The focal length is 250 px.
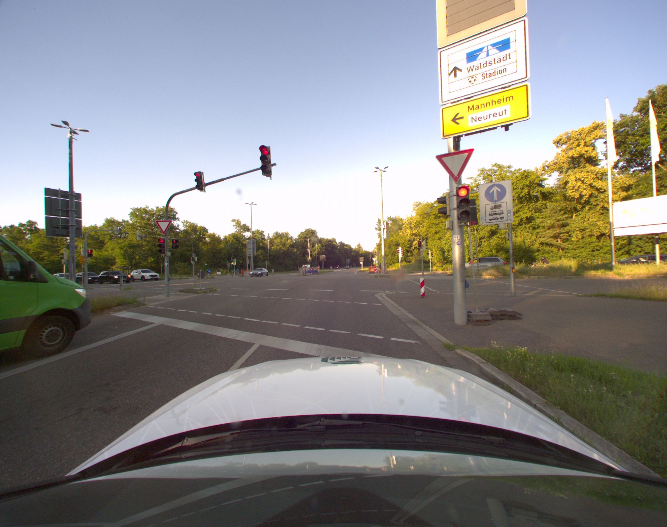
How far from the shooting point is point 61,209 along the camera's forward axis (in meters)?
22.1

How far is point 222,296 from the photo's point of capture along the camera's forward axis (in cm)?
1255

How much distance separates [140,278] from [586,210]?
202 feet

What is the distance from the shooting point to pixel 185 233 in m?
74.2

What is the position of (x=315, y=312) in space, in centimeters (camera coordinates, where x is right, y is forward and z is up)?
(-72, 784, -155)

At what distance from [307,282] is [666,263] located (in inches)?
917

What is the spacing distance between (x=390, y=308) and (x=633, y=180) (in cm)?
4276

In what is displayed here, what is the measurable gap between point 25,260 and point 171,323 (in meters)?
3.20

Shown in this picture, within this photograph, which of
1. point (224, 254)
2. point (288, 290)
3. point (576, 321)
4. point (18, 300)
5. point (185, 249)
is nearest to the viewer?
point (18, 300)

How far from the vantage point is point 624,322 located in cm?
522

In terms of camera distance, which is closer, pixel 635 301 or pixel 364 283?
pixel 635 301

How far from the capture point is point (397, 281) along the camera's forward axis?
17.6 meters

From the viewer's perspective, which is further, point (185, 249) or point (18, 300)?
point (185, 249)

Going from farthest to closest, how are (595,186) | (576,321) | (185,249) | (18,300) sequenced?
1. (185,249)
2. (595,186)
3. (576,321)
4. (18,300)

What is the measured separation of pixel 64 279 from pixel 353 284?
13.5 metres

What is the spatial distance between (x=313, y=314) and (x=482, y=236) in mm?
39474

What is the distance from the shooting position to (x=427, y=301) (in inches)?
364

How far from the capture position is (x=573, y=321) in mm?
5564

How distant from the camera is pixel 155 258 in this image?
64.3 m

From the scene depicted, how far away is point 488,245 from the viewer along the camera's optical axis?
38661 millimetres

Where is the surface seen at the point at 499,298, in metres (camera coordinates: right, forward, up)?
(5.80, 8.99, -1.31)

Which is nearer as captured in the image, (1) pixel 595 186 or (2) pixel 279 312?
(2) pixel 279 312

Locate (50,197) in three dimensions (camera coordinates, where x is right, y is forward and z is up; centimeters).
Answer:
(-2508, 2175, 556)
